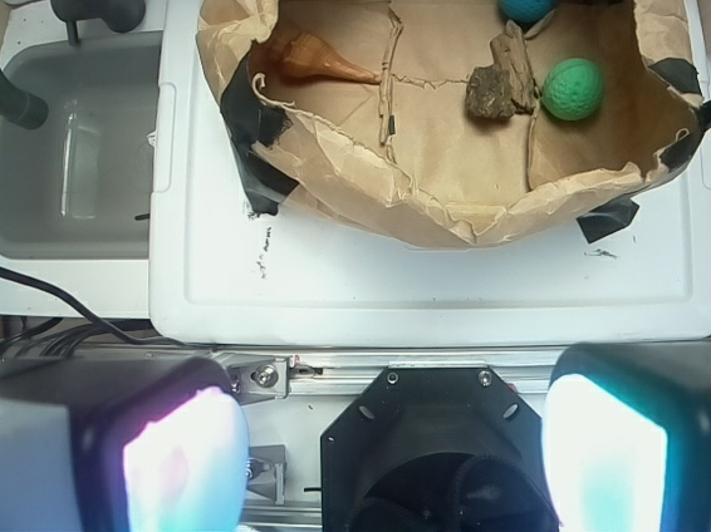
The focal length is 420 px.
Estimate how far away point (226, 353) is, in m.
0.290
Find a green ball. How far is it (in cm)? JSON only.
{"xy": [573, 90], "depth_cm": 25.8}
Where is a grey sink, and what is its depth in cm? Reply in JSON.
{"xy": [74, 156], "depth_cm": 34.0}
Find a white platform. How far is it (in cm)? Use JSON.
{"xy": [374, 280], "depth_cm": 29.0}
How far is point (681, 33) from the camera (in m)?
0.184
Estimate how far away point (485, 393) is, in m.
0.265
